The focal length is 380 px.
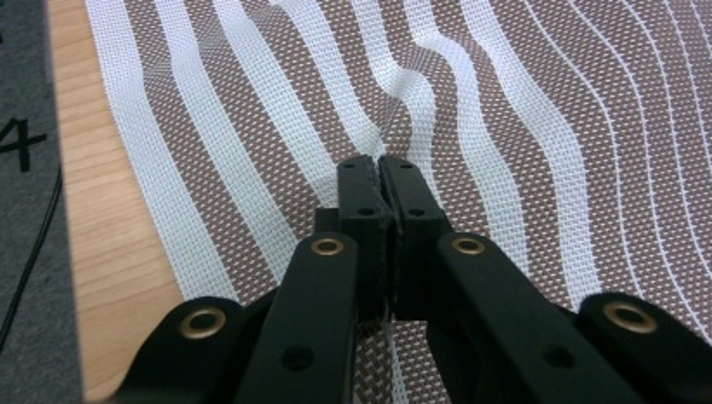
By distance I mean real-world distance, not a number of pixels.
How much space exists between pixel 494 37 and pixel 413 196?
0.336 ft

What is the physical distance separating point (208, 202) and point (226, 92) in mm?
41

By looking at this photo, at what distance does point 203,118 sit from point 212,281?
58mm

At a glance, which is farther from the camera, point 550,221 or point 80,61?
point 80,61

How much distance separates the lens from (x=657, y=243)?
12.7 cm

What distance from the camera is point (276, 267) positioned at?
11.2 cm

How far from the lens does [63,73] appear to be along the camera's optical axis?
14.9 centimetres

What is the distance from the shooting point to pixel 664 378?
0.172 ft

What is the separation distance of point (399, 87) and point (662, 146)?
100 mm

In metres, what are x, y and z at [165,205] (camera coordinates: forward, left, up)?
(0.119, 0.061, -0.001)

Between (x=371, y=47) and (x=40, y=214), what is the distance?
34.18 inches

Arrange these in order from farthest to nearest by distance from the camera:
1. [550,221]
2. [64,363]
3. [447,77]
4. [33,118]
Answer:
1. [33,118]
2. [64,363]
3. [447,77]
4. [550,221]

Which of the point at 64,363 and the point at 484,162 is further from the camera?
the point at 64,363

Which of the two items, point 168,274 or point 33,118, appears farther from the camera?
point 33,118

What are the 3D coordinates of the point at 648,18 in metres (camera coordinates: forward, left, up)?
(0.156, -0.121, 0.076)

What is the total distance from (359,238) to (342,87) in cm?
7.4

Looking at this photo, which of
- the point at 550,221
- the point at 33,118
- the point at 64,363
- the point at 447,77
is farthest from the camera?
the point at 33,118

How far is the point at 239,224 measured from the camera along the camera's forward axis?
11.6 cm

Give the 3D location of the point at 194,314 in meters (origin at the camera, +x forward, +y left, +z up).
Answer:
(0.063, 0.027, -0.019)

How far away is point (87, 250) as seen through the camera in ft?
0.416

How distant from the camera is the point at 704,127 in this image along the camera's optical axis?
0.147 meters

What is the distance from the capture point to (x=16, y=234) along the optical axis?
714 millimetres

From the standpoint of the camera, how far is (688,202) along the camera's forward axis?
0.442 ft
